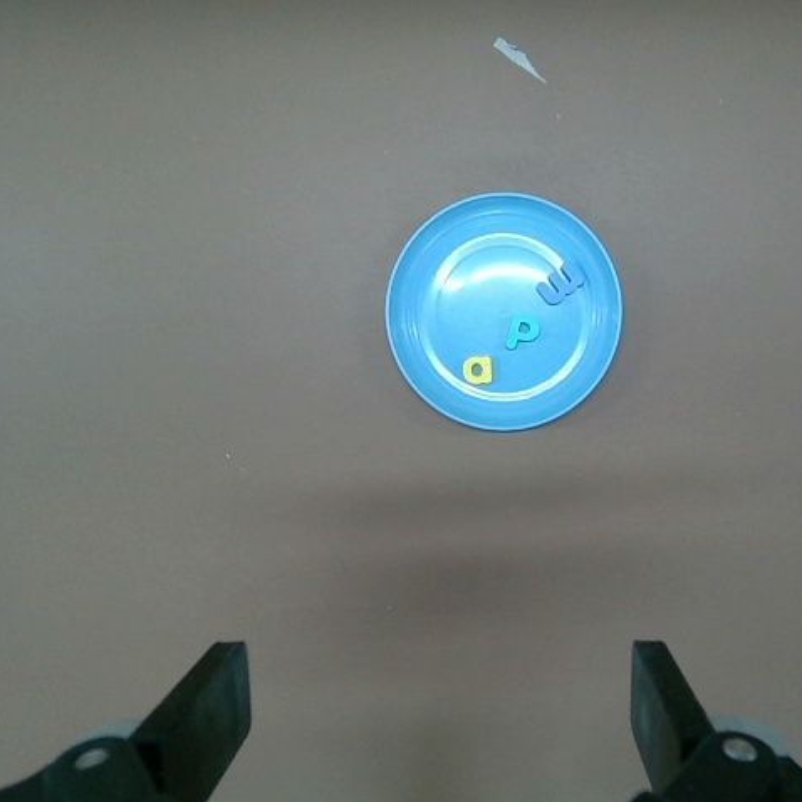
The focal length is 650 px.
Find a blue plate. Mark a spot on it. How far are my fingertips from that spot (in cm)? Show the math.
Where the fingertips would meet: pixel (442, 655), depth ~ 16.4 cm
Blue plate: pixel (502, 301), depth ~ 56.1 cm
Ahead = object depth - fingertip depth = 56.1 - 16.4 = 39.7 cm
Right of the fingertips ~ 2.7 cm
Down from the fingertips ~ -15.6 cm
Straight-line distance = sqrt(ahead**2 + right**2 + down**2) = sqrt(39.7**2 + 2.7**2 + (-15.6)**2) = 42.7 cm
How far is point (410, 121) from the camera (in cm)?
54.9
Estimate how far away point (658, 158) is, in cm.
55.0
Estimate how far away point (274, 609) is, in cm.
60.0
